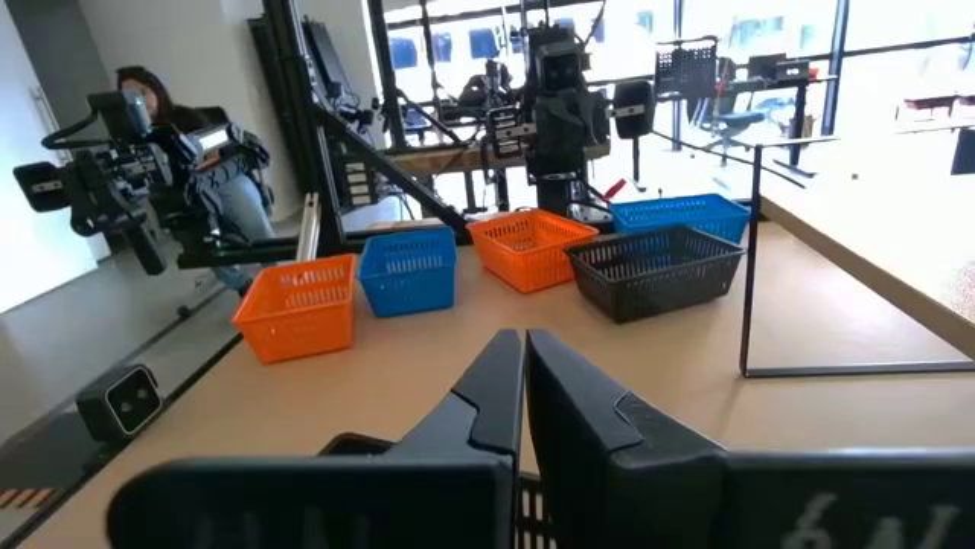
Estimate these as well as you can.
How far does the TCP still need to travel forward to reach the level of the black basket located at (648,273)? Give it in inches.
13.7
Should the TCP slide left or right to align with the blue basket located at (412,284)?
left
Must the jaws be moved left so they line up with the black basket located at (648,273)? True or false?
false
remaining gripper advance to the blue basket located at (412,284)? Give it in inches.
16.2
